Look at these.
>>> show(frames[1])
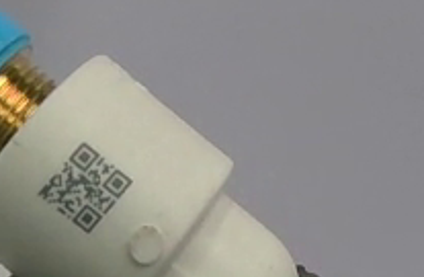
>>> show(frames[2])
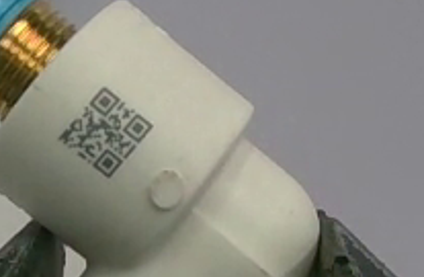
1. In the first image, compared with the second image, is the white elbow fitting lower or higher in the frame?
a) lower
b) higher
a)
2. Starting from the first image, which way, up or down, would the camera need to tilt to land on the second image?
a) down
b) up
a)
